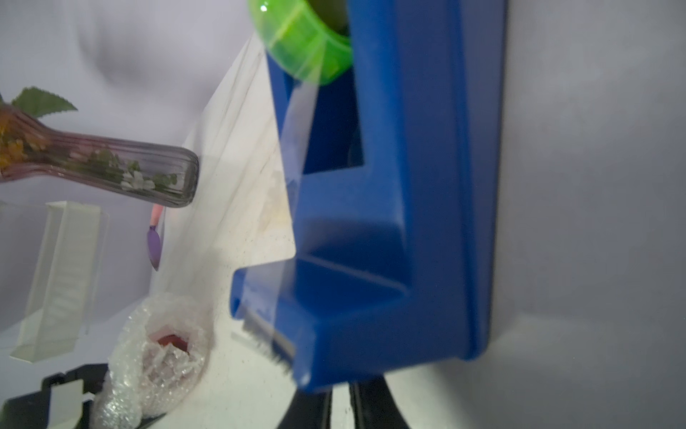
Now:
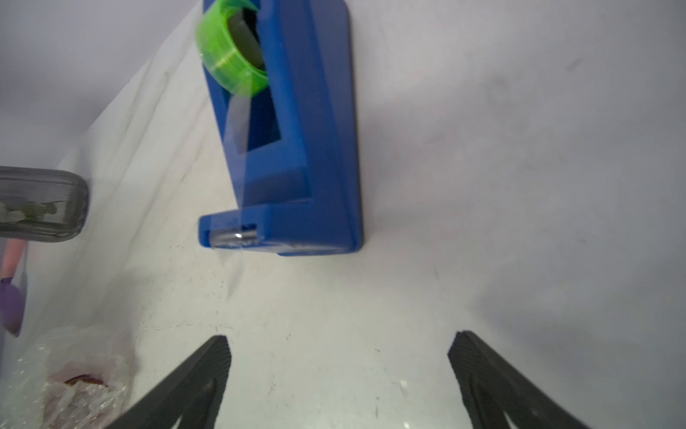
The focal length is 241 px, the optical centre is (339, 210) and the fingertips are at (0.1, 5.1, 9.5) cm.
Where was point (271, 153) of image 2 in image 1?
[345, 186]
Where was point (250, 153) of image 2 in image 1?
[309, 177]
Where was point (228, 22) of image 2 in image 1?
out of view
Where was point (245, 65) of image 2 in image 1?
[317, 30]
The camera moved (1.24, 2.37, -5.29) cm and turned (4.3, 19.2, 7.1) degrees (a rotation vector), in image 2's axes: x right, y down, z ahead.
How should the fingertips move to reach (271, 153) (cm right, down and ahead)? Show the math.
In image 1: (345, 186)
Lens distortion: small
With the camera's turn undone = (345, 186) rotated by (-4.3, -19.2, -7.1) degrees = (260, 208)
Disparity in y = 208 - 153 = 55 px
Pixels from centre = 208 - 210 = -2 px
Depth = (focal length * move down - pixels from centre * move ahead) / disparity = (241 * 2.37 - (-2) * (-5.29)) / 55 = (571.17 - 10.58) / 55 = 560.59 / 55 = 10.2 cm
Right of the camera ~ -2.9 cm
Down from the camera ~ -2.2 cm
From the fingertips = (right, down, depth) - fingertips = (-2.9, -2.2, 10.2) - (0.1, 5.1, 9.5) = (-3.0, -7.3, 0.7) cm
Between the fingers? no
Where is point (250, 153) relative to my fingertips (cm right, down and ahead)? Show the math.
In image 1: (309, 177)
Lens distortion: small
With the camera's turn undone = (309, 177) rotated by (-4.3, -19.2, -7.1) degrees = (217, 203)
Disparity in y = 203 - 153 = 50 px
Pixels from centre = 203 - 210 = -7 px
Depth = (focal length * move down - pixels from centre * move ahead) / disparity = (241 * 2.37 - (-7) * (-5.29)) / 50 = (571.17 - 37.03) / 50 = 534.14 / 50 = 10.7 cm
Right of the camera = (x - centre x) * depth / focal length = (250 - 339) * 10.7 / 241 = -4.0 cm
Down from the camera = (y - centre y) * depth / focal length = (153 - 210) * 10.7 / 241 = -2.5 cm
From the fingertips = (right, down, depth) - fingertips = (-4.0, -2.5, 10.7) - (0.1, 5.1, 9.5) = (-4.1, -7.6, 1.2) cm
Between the fingers? no
